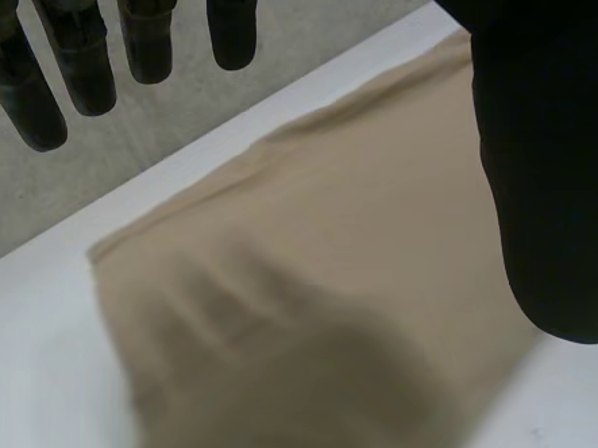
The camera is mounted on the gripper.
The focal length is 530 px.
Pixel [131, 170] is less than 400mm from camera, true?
No

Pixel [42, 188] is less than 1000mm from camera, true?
Yes

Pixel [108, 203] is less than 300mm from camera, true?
No

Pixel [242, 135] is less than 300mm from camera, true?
No

